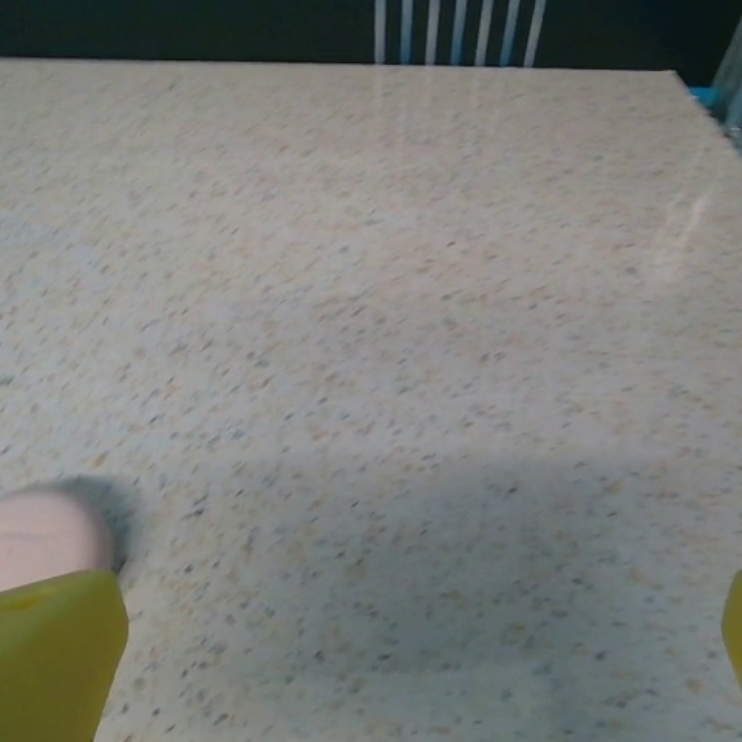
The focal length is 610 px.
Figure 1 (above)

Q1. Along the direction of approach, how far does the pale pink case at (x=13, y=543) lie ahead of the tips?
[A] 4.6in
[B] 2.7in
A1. [B]

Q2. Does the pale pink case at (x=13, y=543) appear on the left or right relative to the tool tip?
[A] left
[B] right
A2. [A]

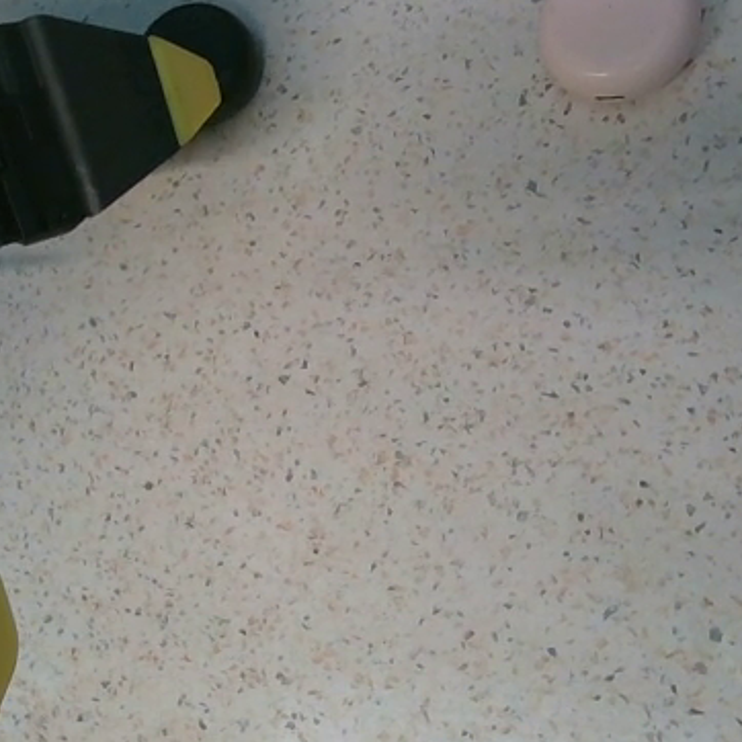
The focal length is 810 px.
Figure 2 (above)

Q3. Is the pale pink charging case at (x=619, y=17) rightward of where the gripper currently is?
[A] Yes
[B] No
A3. [A]

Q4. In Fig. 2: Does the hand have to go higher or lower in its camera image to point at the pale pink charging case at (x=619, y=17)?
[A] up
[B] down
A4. [A]

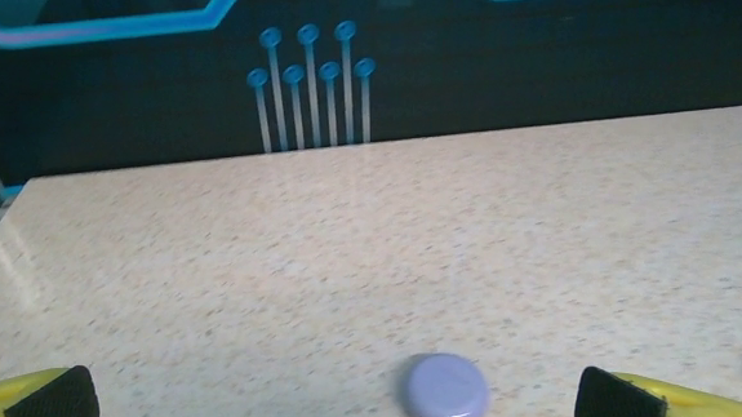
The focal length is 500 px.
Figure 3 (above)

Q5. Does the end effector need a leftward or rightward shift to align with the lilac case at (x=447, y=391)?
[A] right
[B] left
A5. [A]

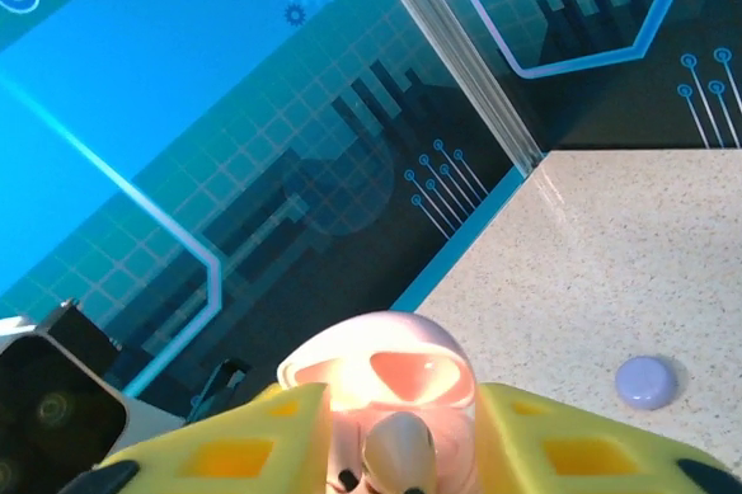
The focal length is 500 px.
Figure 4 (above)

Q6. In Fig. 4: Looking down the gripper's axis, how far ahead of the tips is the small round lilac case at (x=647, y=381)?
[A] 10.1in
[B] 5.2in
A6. [A]

